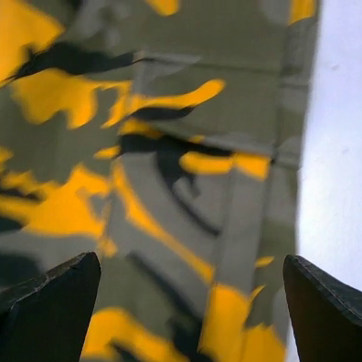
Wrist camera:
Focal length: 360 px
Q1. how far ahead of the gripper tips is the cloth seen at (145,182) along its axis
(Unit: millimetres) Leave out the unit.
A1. 88

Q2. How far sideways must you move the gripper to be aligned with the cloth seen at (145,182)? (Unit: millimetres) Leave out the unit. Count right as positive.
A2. -33

